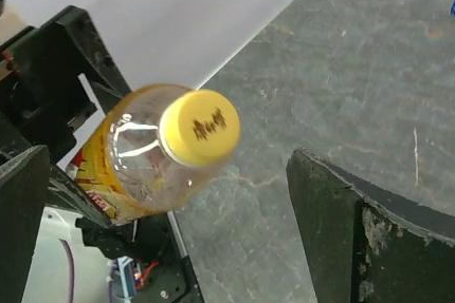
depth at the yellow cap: 164 mm
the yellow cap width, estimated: 32 mm
